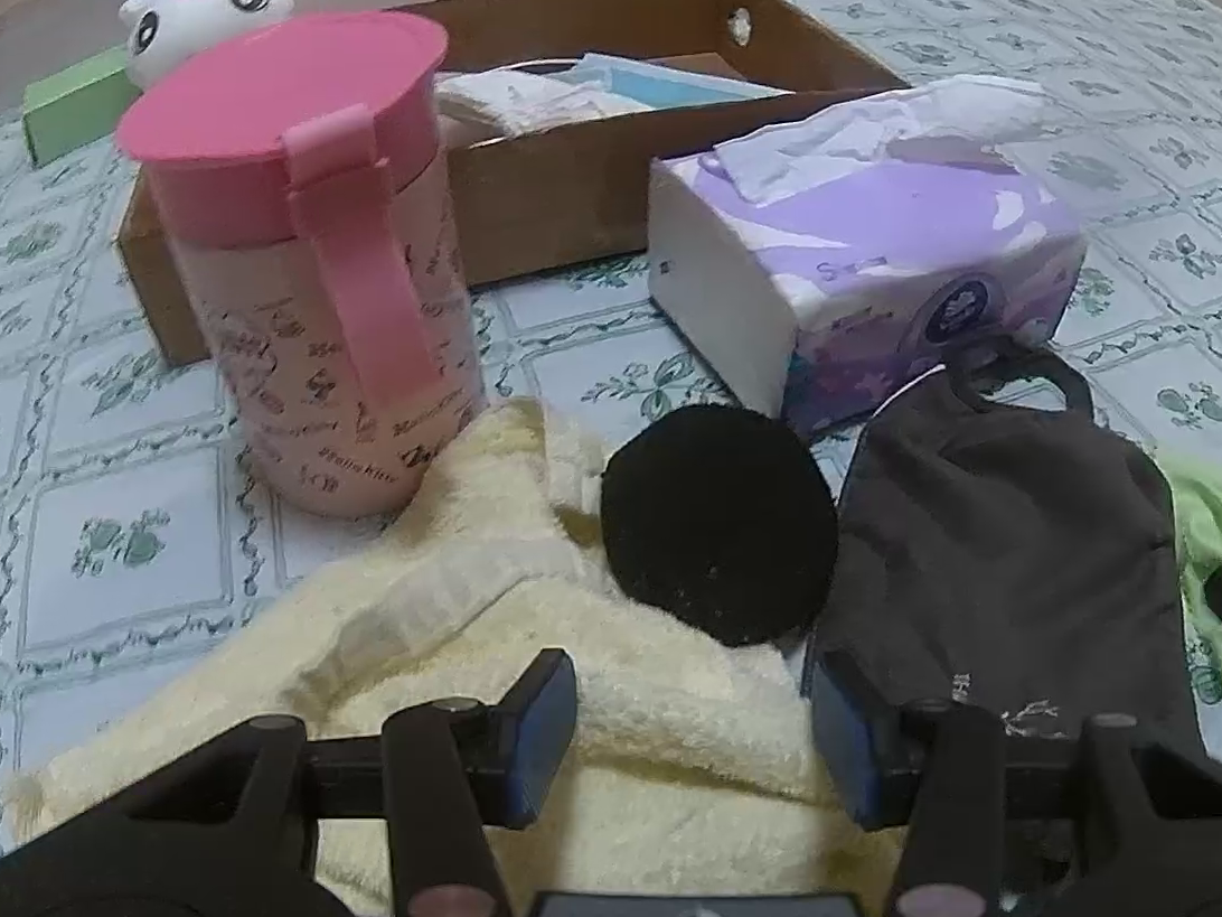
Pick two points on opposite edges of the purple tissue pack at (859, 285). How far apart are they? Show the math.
Physical span: about 9.1 cm
Edge pixels: (841, 427), (875, 162)
Span in the image = sqrt((875 - 841)^2 + (427 - 162)^2) = 267 px
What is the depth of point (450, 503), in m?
0.242
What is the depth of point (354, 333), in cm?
19.0
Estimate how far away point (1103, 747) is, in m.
0.085
